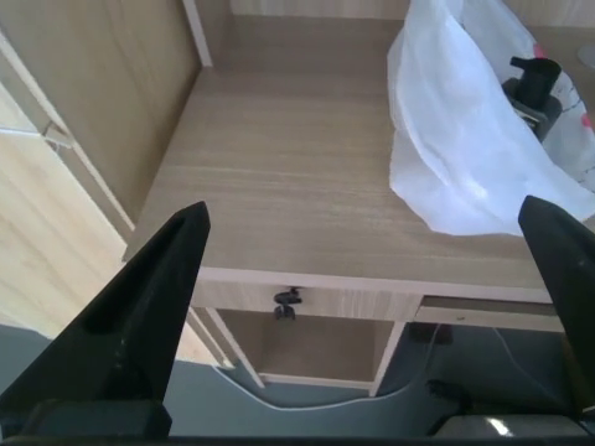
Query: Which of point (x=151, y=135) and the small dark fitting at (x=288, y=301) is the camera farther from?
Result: Point (x=151, y=135)
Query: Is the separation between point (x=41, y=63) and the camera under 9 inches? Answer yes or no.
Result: No
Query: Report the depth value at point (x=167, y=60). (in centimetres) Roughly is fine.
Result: 54 centimetres
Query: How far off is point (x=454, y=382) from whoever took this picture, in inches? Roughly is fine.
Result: 39 inches
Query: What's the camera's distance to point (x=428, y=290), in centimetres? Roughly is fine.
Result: 40 centimetres
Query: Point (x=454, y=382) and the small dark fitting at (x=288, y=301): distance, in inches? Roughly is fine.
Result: 29 inches
